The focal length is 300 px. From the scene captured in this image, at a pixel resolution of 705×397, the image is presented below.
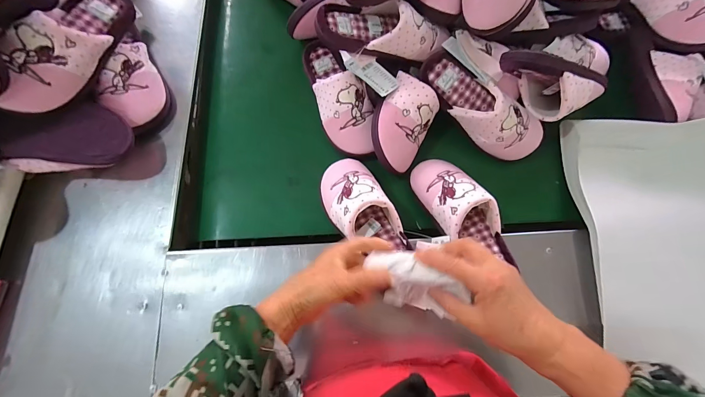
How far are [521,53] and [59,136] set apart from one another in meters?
0.67

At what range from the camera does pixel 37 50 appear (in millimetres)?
390

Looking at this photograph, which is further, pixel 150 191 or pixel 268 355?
pixel 150 191

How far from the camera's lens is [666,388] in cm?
22.7

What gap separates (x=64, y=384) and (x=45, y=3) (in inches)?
20.44

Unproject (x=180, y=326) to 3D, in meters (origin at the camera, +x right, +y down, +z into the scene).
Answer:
(-0.256, 0.191, 0.451)

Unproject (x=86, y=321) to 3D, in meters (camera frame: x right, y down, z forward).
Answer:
(-0.398, 0.184, 0.453)

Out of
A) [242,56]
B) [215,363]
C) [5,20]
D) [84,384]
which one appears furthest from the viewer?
[242,56]

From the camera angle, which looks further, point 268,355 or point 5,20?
point 5,20

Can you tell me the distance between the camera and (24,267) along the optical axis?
1.522 feet

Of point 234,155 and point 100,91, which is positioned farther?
point 234,155

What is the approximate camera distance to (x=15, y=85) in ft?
1.29

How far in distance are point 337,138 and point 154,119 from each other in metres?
0.31

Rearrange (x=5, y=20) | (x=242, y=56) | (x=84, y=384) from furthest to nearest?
(x=242, y=56) → (x=84, y=384) → (x=5, y=20)

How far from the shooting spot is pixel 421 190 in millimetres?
504

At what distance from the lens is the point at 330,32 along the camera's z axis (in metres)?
0.47

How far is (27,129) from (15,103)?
35mm

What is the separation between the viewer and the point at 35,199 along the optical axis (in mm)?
479

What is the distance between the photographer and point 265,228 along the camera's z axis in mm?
577

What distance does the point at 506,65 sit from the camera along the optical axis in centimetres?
47.1

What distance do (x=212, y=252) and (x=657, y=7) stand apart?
0.87 meters

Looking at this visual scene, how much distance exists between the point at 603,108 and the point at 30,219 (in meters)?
1.01

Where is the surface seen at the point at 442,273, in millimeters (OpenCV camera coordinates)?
(91, 76, 307)
